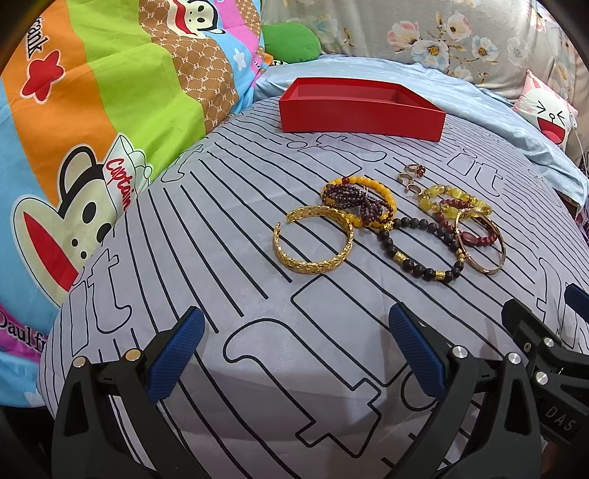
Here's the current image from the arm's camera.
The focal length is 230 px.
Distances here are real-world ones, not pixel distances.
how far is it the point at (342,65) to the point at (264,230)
89.0 centimeters.
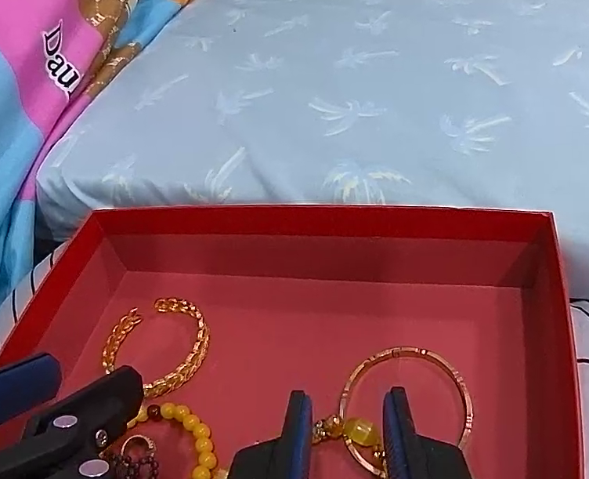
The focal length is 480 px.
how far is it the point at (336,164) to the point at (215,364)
12.0 centimeters.
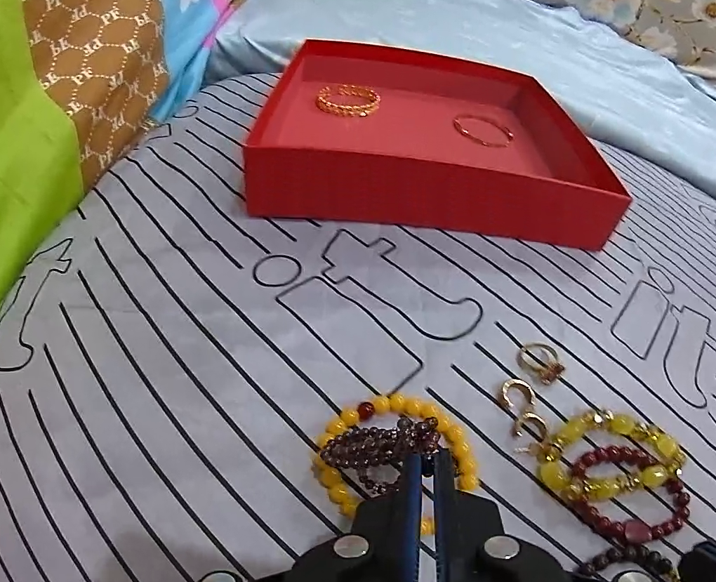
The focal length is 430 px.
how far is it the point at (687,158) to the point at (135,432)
60.4 centimeters.
